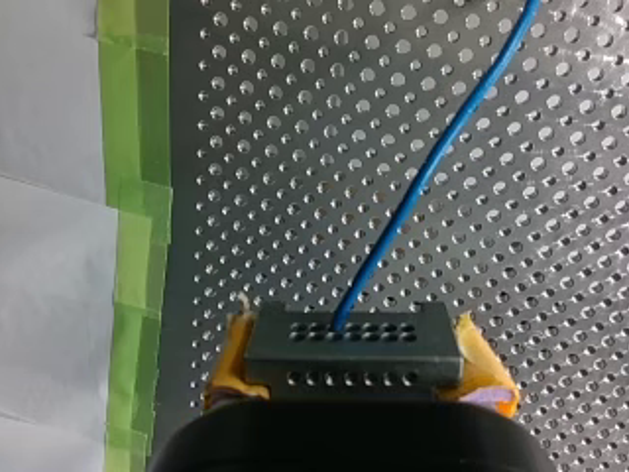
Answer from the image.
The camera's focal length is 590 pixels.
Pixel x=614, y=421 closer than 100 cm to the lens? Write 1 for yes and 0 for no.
1

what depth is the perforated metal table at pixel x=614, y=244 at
Roughly 39.6 cm.

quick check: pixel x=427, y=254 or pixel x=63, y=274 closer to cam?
Pixel x=427, y=254.

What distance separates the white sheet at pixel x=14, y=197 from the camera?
Roughly 47.6 cm.

